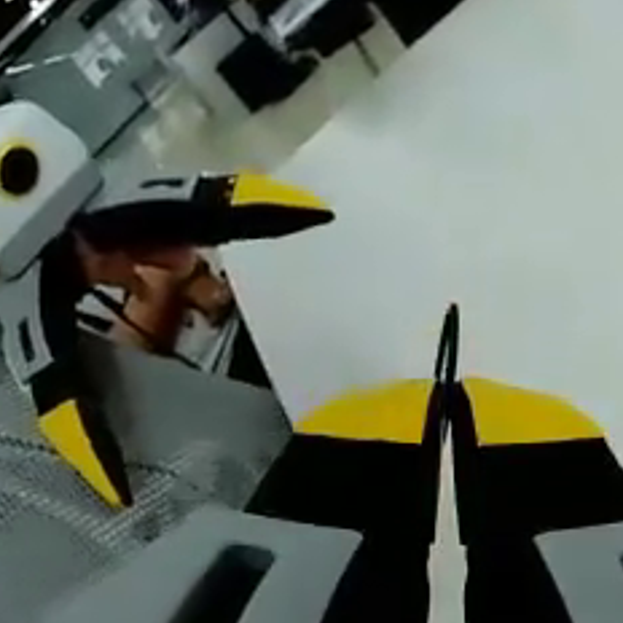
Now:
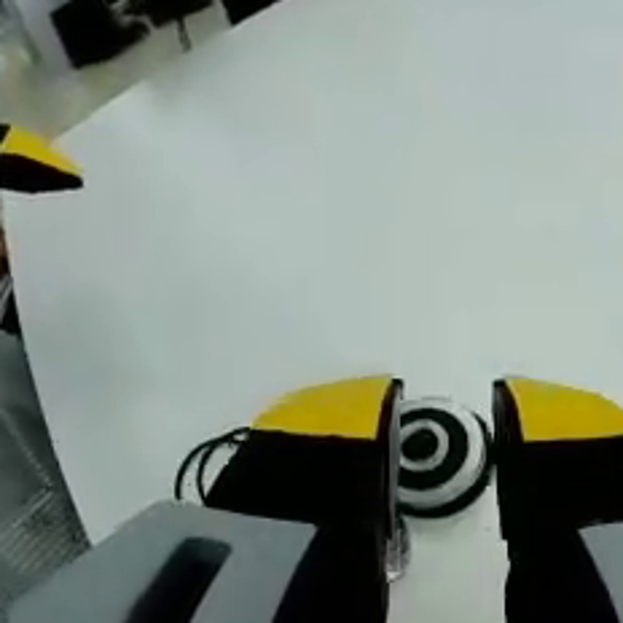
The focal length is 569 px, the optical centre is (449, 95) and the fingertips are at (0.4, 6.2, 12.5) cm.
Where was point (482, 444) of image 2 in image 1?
out of view
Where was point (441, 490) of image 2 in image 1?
out of view
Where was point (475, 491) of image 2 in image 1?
out of view
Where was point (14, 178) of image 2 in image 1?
[255, 226]
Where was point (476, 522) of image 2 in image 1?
out of view
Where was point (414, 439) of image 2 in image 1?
out of view
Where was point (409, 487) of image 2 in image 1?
out of view
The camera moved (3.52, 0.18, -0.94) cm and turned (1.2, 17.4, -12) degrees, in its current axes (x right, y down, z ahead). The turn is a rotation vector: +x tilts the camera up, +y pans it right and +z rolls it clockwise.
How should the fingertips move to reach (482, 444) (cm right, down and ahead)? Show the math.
In image 1: out of view, so can't triangulate
Depth ~ 15.7 cm
Right of the camera ~ 1.0 cm
Down from the camera ~ 11.1 cm
From the fingertips = (right, down, depth) - fingertips = (1.0, 11.1, 15.7) - (0.4, 6.2, 12.5) = (0.6, 4.9, 3.2) cm
Between the fingers? no
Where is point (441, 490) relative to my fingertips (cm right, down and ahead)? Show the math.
In image 1: out of view, so can't triangulate
Depth ~ 14.7 cm
Right of the camera ~ -0.2 cm
Down from the camera ~ 12.3 cm
From the fingertips = (right, down, depth) - fingertips = (-0.2, 12.3, 14.7) - (0.4, 6.2, 12.5) = (-0.6, 6.1, 2.2) cm
Between the fingers? no
